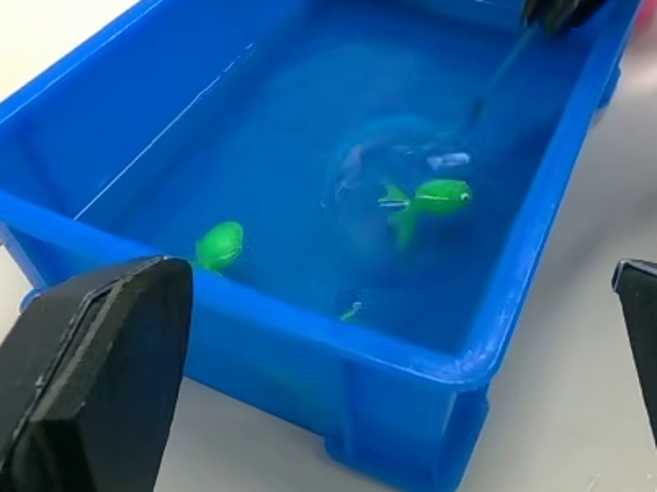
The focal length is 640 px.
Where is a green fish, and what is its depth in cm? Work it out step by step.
Location: (218, 249)
Edge pixels: (196, 247), (242, 247)
Apparent size = 242 - 196 = 46 px
Actual size ~ 1.7 cm
Distance = focal length * actual size / apparent size = 640 * 1.7 / 46 = 23.7 cm
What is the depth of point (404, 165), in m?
0.281
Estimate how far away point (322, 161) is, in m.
0.285
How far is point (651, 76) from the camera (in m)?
0.336
